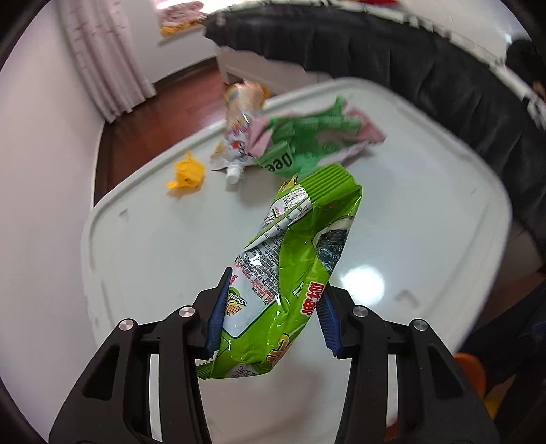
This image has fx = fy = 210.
Prompt: Work out how far pixel (264, 357) is from pixel (184, 90).
[A] 11.690 meters
[B] 1.773 meters
[C] 3.325 meters
[D] 6.235 meters
Response: B

Prompt: How far back from the lens is pixel (264, 357)?
[A] 0.078 meters
[B] 0.141 meters
Response: A

Prompt: Could you estimate how far pixel (127, 255) is from the camera?
[A] 0.423 meters
[B] 0.212 meters
Response: B

Prompt: What is the direct line distance between pixel (277, 141) and pixel (127, 255)?
[A] 0.225 meters
[B] 0.142 meters
[C] 0.090 meters
Response: A

Prompt: Pixel (184, 90) — depth?
[A] 0.288 meters
[B] 2.728 meters
[C] 0.609 meters
[D] 1.289 meters
Response: D

